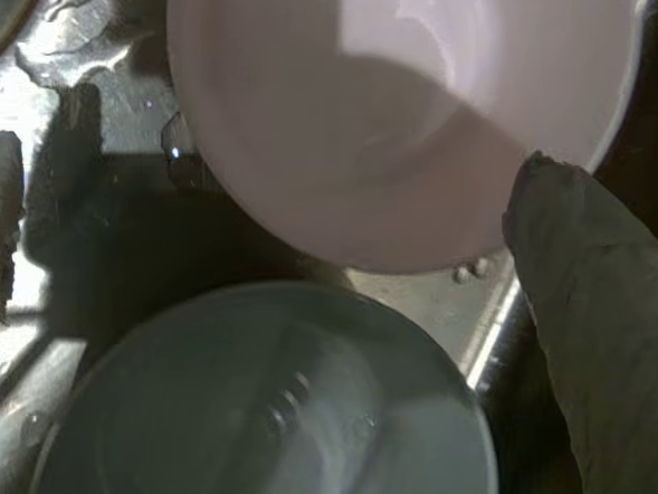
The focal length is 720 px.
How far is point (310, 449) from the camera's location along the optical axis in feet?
0.77

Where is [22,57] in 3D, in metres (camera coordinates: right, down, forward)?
(-0.089, -0.056, 0.198)

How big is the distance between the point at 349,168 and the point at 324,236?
0.091ft

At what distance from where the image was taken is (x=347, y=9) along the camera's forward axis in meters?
0.22

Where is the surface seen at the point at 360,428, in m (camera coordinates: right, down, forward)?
(0.008, 0.056, 0.232)

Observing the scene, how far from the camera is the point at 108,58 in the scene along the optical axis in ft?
0.68

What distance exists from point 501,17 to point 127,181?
0.401 ft

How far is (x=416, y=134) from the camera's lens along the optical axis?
0.23 metres

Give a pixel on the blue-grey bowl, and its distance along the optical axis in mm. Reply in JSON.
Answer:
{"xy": [263, 435], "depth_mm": 231}

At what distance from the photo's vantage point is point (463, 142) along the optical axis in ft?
0.74

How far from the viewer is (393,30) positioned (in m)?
0.22

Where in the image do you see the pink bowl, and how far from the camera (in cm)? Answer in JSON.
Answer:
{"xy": [398, 31], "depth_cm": 22.5}

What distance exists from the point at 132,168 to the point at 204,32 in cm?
4.6

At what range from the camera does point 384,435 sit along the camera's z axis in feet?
0.76

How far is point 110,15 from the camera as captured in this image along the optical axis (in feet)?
0.67
